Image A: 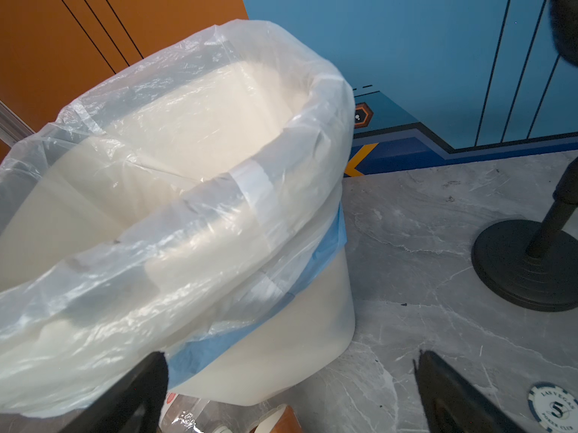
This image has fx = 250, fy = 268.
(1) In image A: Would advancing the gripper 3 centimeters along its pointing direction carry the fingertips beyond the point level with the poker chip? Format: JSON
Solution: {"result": false}
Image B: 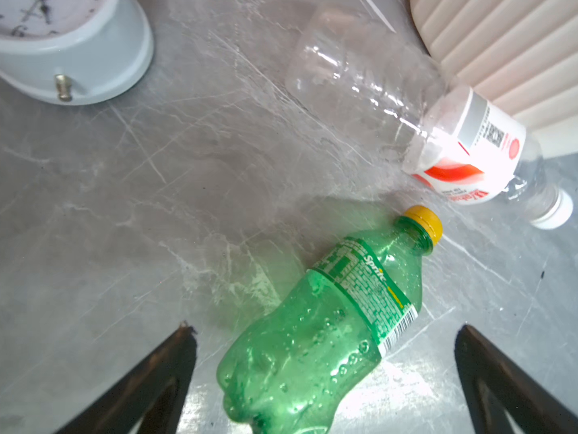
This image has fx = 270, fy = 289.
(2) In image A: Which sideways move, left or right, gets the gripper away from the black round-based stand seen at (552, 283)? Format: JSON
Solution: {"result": "left"}
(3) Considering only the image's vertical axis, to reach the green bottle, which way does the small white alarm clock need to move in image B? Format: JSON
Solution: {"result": "down"}
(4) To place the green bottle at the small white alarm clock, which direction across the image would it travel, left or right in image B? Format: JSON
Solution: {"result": "left"}
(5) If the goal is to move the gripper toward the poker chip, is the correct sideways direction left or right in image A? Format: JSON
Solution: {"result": "right"}
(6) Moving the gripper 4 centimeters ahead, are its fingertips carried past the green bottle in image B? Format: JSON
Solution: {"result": true}
